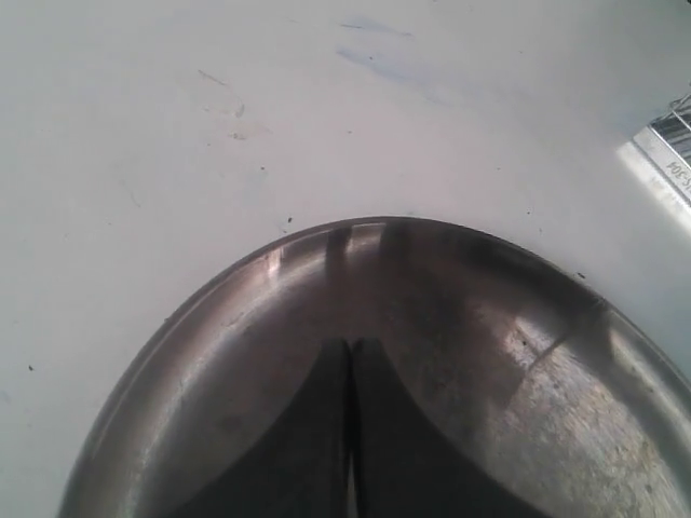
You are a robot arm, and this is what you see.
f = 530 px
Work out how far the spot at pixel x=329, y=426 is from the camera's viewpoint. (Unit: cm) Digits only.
8.1
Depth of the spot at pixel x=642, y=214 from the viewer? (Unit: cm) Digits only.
33.4
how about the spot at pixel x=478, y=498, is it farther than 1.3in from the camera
Yes
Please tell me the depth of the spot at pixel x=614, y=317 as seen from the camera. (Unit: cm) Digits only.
24.5
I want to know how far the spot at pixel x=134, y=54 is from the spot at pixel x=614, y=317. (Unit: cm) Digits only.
25.5
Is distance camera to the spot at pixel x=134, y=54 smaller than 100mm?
No
